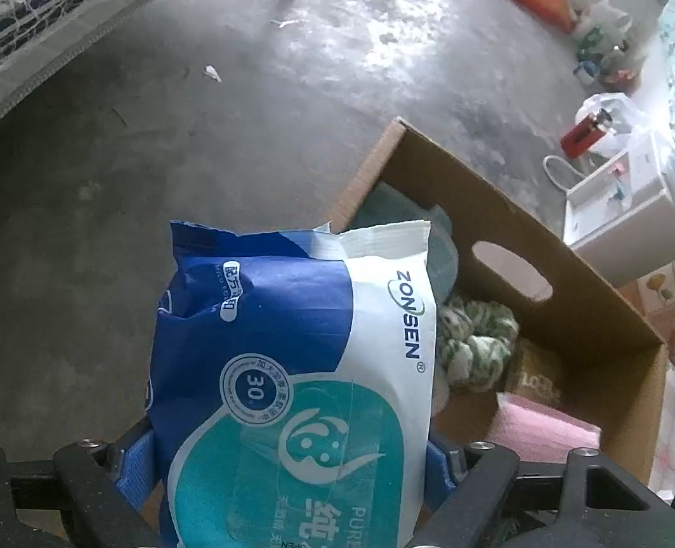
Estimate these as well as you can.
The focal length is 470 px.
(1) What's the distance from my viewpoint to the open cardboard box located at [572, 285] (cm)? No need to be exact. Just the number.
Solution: 34
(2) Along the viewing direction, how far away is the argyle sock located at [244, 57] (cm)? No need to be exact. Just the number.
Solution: not in this picture
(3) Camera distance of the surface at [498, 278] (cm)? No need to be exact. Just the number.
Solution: 37
